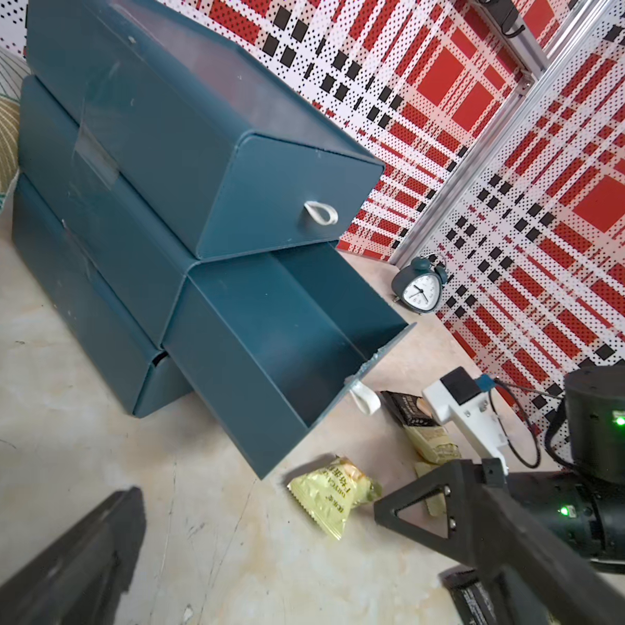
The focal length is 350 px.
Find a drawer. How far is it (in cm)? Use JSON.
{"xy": [223, 148], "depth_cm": 16.6}
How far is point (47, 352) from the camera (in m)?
0.280
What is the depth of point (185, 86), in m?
0.174
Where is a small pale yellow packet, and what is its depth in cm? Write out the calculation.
Pixel: (331, 489)
Endpoints: (310, 515), (356, 467)
Size in pixels = √((356 - 310)² + (515 - 467)²) = 66 px
True size ≈ 5.7 cm
Distance from the camera = focal length × true size / size in pixels = 350 × 5.7 / 66 = 30.2 cm
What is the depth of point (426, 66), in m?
0.612
